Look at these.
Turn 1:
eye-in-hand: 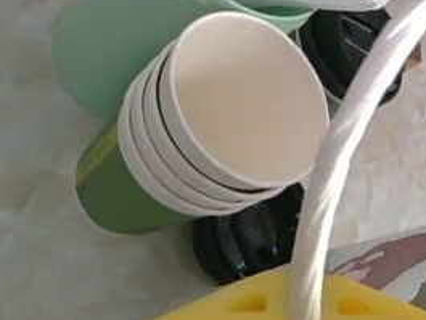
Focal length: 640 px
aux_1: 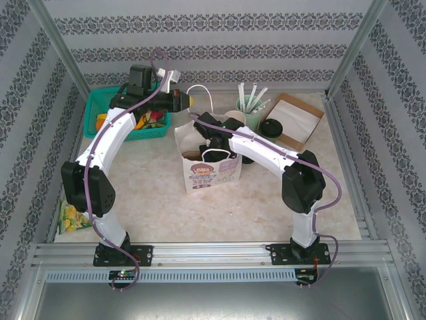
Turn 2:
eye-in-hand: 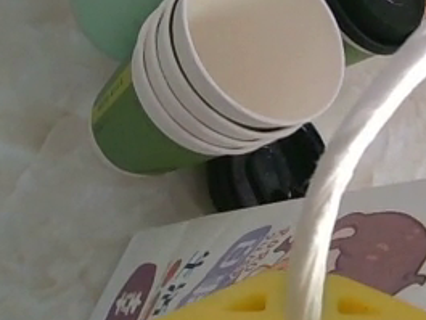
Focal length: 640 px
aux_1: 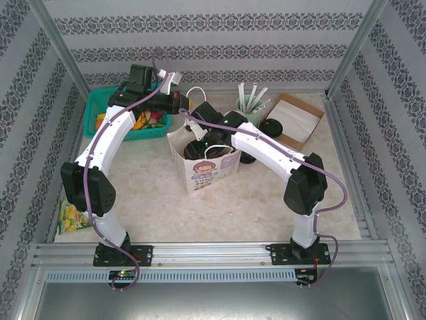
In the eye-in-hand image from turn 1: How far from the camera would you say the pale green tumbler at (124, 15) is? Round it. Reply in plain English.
14 inches from the camera.
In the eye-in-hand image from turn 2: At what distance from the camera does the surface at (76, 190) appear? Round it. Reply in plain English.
The surface at (76, 190) sits about 15 inches away.
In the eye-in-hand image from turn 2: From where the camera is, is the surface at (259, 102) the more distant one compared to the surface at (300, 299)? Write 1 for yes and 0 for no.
1
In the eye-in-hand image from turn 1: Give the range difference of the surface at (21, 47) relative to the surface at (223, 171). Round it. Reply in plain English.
By about 6 inches.
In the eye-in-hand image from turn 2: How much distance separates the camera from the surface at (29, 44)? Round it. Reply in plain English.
It's about 16 inches away.
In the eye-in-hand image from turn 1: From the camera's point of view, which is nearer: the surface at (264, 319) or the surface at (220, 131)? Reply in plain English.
The surface at (264, 319) is closest.
